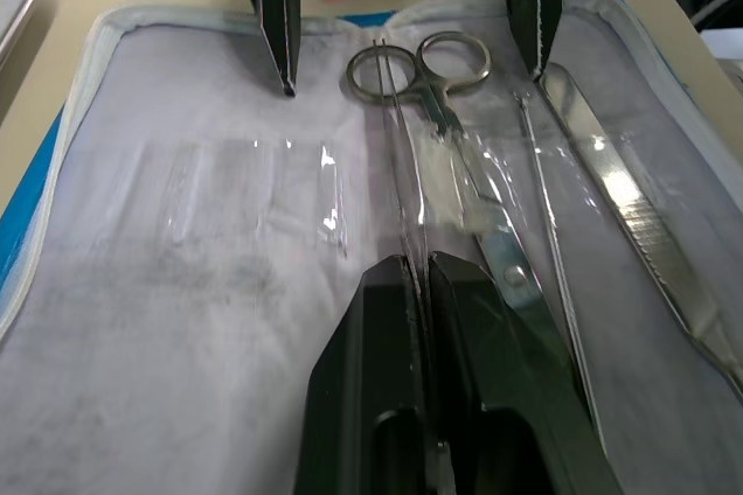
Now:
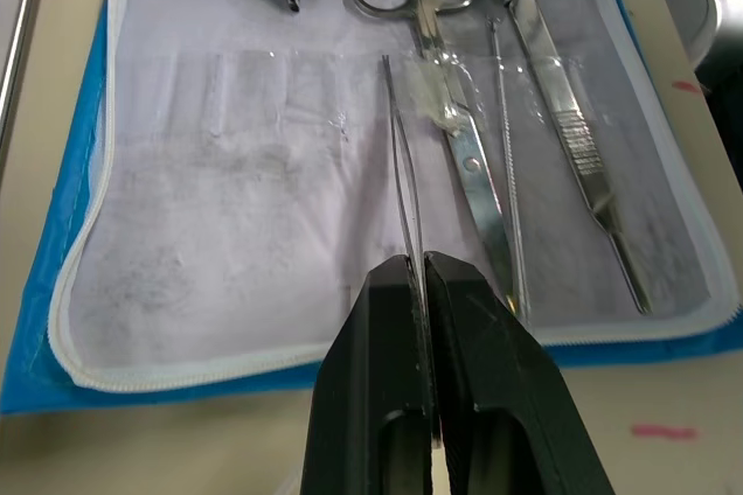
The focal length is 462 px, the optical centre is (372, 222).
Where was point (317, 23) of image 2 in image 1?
[315, 107]
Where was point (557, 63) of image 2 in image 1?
[607, 143]
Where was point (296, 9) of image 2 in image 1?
[291, 94]
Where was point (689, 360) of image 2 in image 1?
out of view
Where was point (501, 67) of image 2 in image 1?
[537, 149]
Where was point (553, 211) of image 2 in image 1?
[630, 337]
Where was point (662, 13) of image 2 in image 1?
[725, 82]
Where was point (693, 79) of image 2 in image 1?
out of view
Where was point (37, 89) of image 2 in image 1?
out of view
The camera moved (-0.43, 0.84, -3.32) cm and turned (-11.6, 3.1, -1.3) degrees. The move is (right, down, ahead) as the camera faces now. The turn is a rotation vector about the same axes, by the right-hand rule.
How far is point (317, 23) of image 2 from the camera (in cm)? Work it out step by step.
In image 1: (315, 107)
Lens distortion: small
Corrected for the turn = (315, 107) rotated by (11.6, -3.1, 1.3) degrees = (288, -2)
Shift in x = 288 - 317 = -29 px
Pixels from centre = 288 - 372 = -84 px
Depth = (focal length * move right - pixels from centre * move ahead) / shift = (462 * (-0.43) - (-84) * (-3.32)) / (-29) = (-198.66 - 278.88) / (-29) = -477.54 / (-29) = 16.5 cm
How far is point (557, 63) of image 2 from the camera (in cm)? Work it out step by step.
In image 1: (607, 143)
Lens distortion: small
Corrected for the turn = (607, 143) rotated by (11.6, -3.1, 1.3) degrees = (591, 51)
Shift in x = 591 - 557 = 34 px
Pixels from centre = 591 - 372 = 219 px
Depth = (focal length * move right - pixels from centre * move ahead) / shift = (462 * (-0.43) - 219 * (-3.32)) / 34 = (-198.66 - (-727.08)) / 34 = 528.42 / 34 = 15.5 cm
